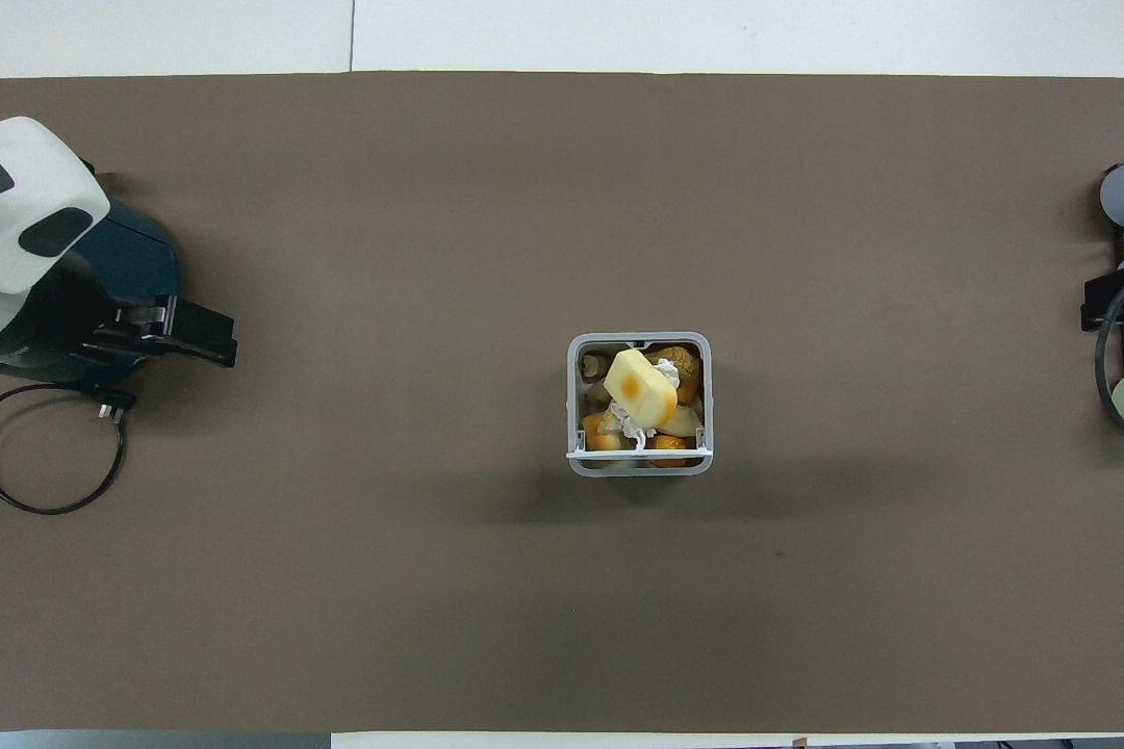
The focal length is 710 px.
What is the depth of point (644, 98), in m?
0.893
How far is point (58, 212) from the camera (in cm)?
35.0
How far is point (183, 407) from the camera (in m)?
0.849
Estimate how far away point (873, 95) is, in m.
0.895
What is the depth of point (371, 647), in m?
0.817
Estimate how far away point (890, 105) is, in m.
0.893
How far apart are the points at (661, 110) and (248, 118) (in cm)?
51.8
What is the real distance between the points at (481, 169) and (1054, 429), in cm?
76.3
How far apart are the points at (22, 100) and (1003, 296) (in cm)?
126.6
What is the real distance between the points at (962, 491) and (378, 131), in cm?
83.5
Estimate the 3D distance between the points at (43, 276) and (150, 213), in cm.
59.8
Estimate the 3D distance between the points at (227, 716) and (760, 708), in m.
0.606
